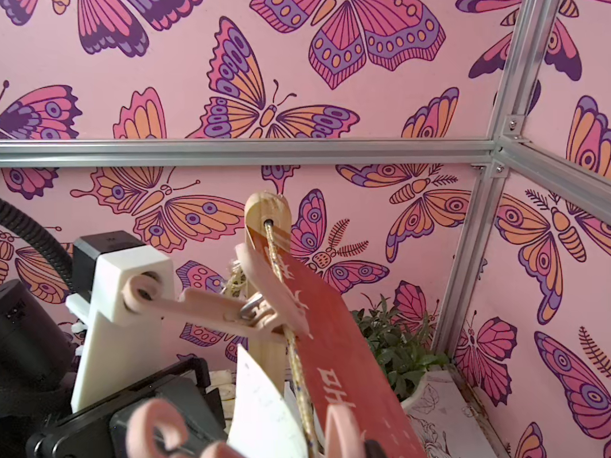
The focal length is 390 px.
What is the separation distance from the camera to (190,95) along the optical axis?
1.748 feet

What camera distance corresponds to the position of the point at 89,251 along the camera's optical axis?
0.175m

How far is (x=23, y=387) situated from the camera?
0.681ft

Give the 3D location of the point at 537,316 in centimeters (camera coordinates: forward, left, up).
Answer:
(56.3, -32.6, -11.6)

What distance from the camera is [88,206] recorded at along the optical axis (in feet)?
1.882

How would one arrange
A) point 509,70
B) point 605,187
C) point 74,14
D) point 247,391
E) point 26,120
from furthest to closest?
point 509,70
point 26,120
point 74,14
point 605,187
point 247,391

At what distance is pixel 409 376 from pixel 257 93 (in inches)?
16.02

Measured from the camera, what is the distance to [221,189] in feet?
1.949

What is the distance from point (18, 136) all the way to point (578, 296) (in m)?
0.762

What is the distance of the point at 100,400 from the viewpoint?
186 millimetres

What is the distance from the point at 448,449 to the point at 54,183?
0.705 m

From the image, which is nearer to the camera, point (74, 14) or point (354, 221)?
point (74, 14)

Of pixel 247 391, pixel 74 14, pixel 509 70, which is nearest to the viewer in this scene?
pixel 247 391

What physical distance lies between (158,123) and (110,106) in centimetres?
6.5

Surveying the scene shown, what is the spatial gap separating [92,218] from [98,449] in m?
0.486

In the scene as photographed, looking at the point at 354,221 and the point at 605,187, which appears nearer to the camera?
the point at 605,187

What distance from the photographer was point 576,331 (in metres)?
0.498

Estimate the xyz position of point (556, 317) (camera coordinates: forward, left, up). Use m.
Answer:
(0.529, -0.332, -0.111)

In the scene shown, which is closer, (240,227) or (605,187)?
(605,187)

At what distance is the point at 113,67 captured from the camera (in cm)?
50.5

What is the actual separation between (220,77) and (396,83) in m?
0.248

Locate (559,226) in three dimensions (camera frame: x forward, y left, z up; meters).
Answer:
(0.525, -0.330, 0.002)

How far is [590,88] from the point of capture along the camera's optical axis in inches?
18.93
